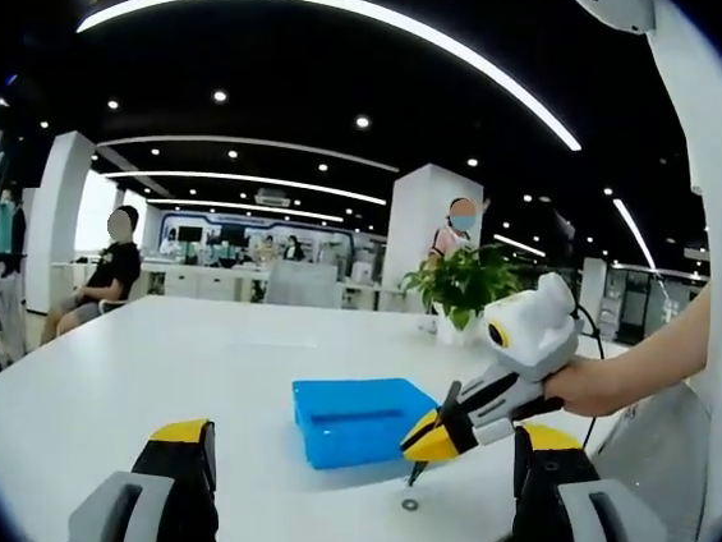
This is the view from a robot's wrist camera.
| camera distance difference the spot at pixel (316,317) vs the spot at pixel (245,500) | 84.0cm |
| the spot at pixel (359,514) distance to camera | 16.1cm |
| true distance the spot at pixel (229,142) to the spot at pixel (423,224) | 306.2cm |
| depth order the spot at pixel (423,224) vs the spot at pixel (268,205) - farther | the spot at pixel (268,205) |
| the spot at pixel (268,205) ↔ the spot at pixel (316,317) distance | 439.9cm |
